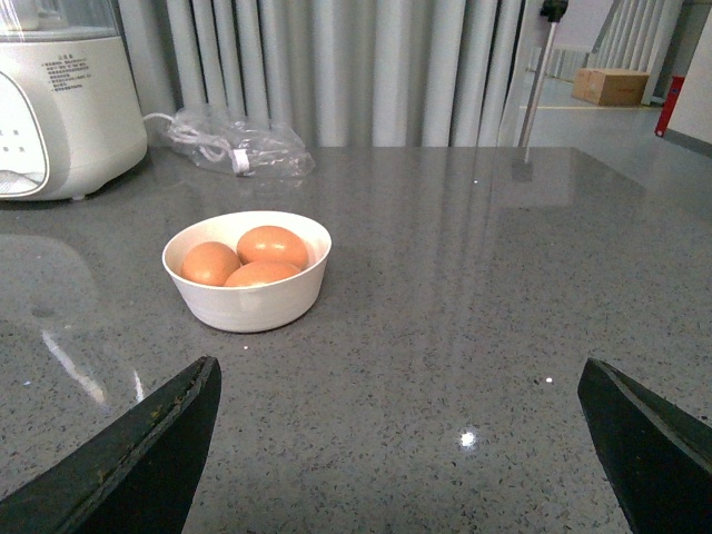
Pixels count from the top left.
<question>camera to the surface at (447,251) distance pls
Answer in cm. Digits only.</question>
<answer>42.0</answer>
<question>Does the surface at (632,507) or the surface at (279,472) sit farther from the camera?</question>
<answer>surface at (279,472)</answer>
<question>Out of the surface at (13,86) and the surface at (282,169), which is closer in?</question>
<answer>surface at (13,86)</answer>
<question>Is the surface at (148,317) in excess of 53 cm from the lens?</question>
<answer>No</answer>
